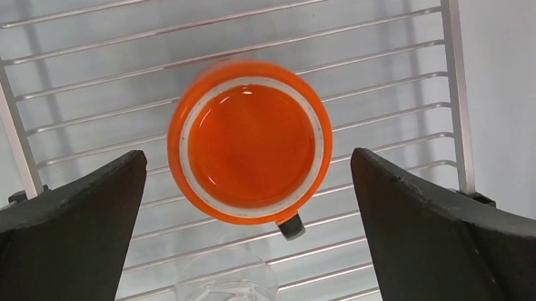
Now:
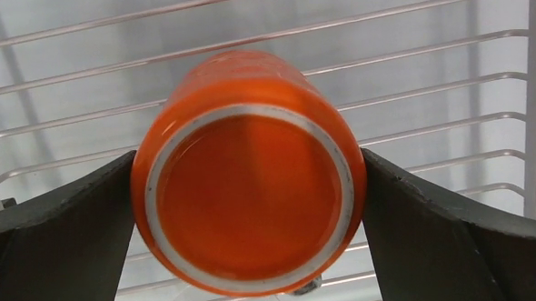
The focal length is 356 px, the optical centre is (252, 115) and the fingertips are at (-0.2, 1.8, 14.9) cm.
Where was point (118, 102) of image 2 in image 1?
[132, 102]
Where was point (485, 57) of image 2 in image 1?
[420, 60]
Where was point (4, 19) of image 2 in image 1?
[40, 39]
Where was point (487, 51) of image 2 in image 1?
[421, 56]
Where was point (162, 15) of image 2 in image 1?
[168, 34]
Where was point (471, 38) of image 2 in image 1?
[408, 46]
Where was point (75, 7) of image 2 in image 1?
[98, 29]
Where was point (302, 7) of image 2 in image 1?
[280, 26]
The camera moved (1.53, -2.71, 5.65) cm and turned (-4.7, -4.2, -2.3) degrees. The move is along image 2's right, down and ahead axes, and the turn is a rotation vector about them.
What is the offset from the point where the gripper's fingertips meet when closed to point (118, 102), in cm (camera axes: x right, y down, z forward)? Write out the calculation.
In image 1: (132, 102)
Lens distortion: small
Corrected for the turn = (132, 102) rotated by (4.7, 4.2, 2.3) degrees = (161, 69)
Disparity in x = 161 - 118 = 43 px
Pixels from centre = 161 - 252 = -91 px
Depth = (focal length * move right - pixels from centre * move ahead) / disparity = (356 * 1.53 - (-91) * 5.65) / 43 = (544.68 - (-514.15)) / 43 = 1058.83 / 43 = 24.6 cm
Right of the camera = (x - centre x) * depth / focal length = (118 - 252) * 24.6 / 356 = -9.3 cm
Down from the camera = (y - centre y) * depth / focal length = (102 - 115) * 24.6 / 356 = -0.9 cm
Offset = (right, down, depth) - fingertips = (-9.3, -0.9, 24.6) - (-0.2, 1.8, 14.9) = (-9.1, -2.7, 9.7) cm
Would closing now pinch that exact spot? no
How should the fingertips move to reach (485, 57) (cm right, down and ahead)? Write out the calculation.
In image 1: (420, 60)
Lens distortion: small
Corrected for the turn = (420, 60) rotated by (4.7, 4.2, 2.3) degrees = (459, 35)
Disparity in x = 459 - 485 = -26 px
Pixels from centre = 459 - 252 = 207 px
Depth = (focal length * move right - pixels from centre * move ahead) / disparity = (356 * 1.53 - 207 * 5.65) / (-26) = (544.68 - 1169.55) / (-26) = -624.87 / (-26) = 24.0 cm
Right of the camera: about 15.9 cm
Down from the camera: about -3.9 cm
Offset = (right, down, depth) - fingertips = (15.9, -3.9, 24.0) - (-0.2, 1.8, 14.9) = (16.1, -5.7, 9.1) cm
Would closing now pinch that exact spot? no
